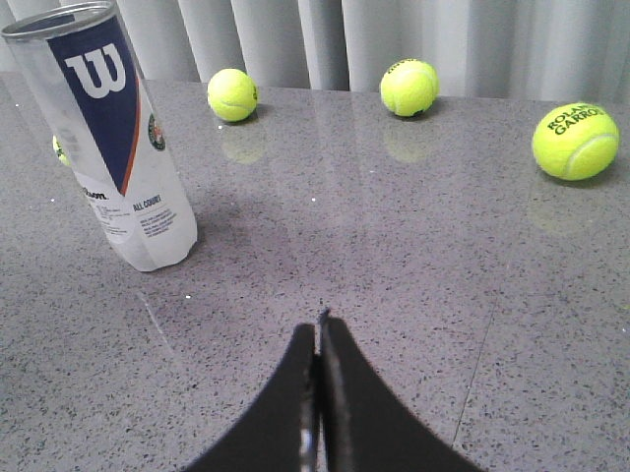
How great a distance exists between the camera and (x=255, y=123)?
653 millimetres

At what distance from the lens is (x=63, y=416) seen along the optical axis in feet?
1.055

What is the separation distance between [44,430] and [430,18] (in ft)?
1.930

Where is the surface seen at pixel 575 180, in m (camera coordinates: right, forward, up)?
(0.236, 0.438, 0.040)

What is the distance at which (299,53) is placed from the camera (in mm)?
729

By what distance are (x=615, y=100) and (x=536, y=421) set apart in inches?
18.59

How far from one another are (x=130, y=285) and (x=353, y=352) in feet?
1.185

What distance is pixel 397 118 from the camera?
1.984 feet

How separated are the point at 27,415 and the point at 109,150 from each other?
18.8 cm

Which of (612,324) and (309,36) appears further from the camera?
(309,36)

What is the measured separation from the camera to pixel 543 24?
0.576m

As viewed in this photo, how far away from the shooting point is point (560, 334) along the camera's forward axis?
0.318 m

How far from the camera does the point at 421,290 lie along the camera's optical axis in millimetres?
366

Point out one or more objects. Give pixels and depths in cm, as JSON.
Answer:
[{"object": "can", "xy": [113, 138], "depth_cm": 34.6}]

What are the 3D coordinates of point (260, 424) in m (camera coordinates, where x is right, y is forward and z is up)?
(-0.008, 0.073, -0.030)

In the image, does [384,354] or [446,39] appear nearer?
[384,354]

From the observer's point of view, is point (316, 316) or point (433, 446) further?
point (316, 316)

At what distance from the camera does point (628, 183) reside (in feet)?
1.425
